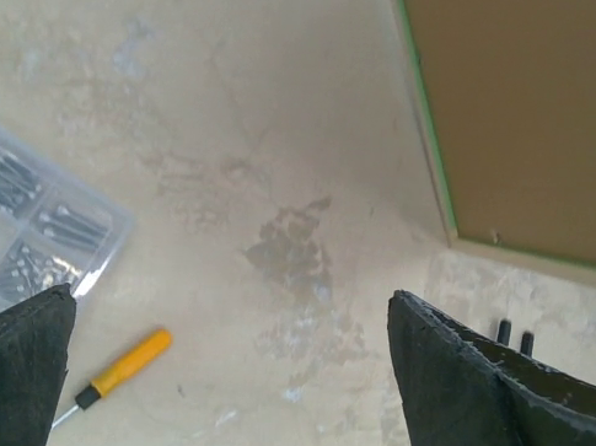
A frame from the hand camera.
Measured along the approach axis, the fingertips are short of the yellow-handled screwdriver by 12.8 centimeters.
Horizontally, the yellow-handled screwdriver is offset from the gripper to the left.
